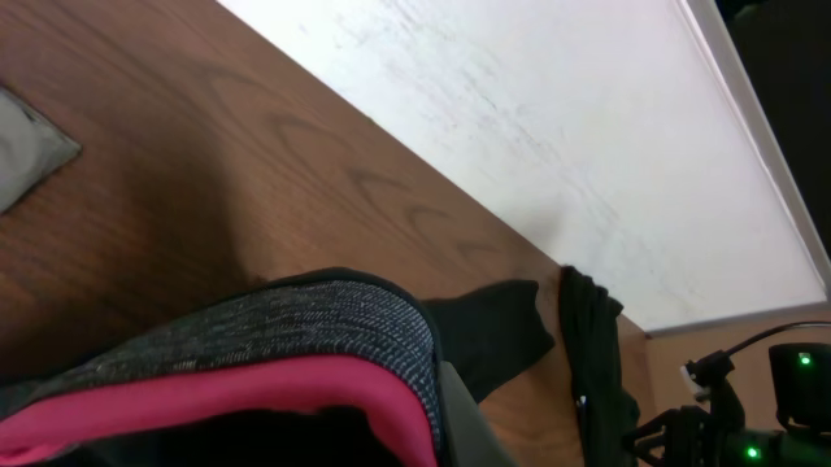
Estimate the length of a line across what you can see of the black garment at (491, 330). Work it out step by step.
Real size ~ 13.5 cm
Edges: (479, 289), (506, 381)
Size in the image = sqrt((506 - 479)**2 + (381 - 289)**2) = 96 px
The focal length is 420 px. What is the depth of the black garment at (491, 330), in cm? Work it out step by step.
Depth = focal length * real size / size in the image = 420 * 13.5 / 96 = 59.1 cm
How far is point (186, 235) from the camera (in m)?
0.35
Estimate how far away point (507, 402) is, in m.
0.58
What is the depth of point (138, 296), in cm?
31.3
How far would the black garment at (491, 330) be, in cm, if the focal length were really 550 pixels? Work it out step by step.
Depth = focal length * real size / size in the image = 550 * 13.5 / 96 = 77.3 cm
